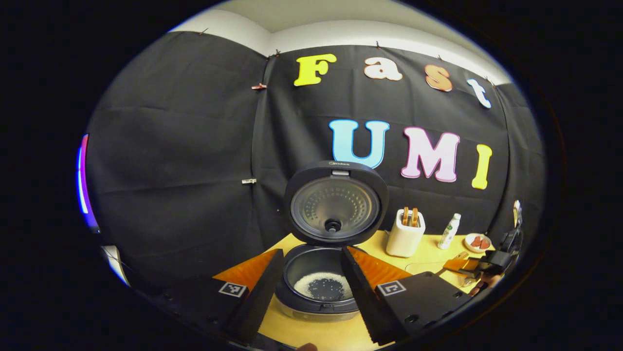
- What distance separates the spot at pixel (279, 164) from the camera?
Options: 4646 mm | 2126 mm | 973 mm
- 973 mm
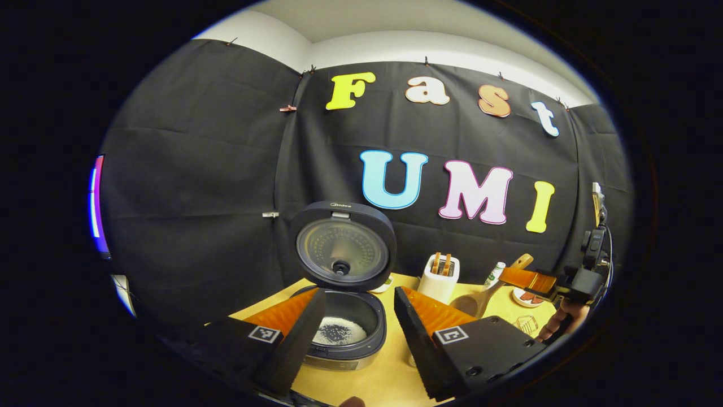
- What distance separates the spot at pixel (467, 144) from the camera?
Options: 1317 mm | 712 mm
- 712 mm
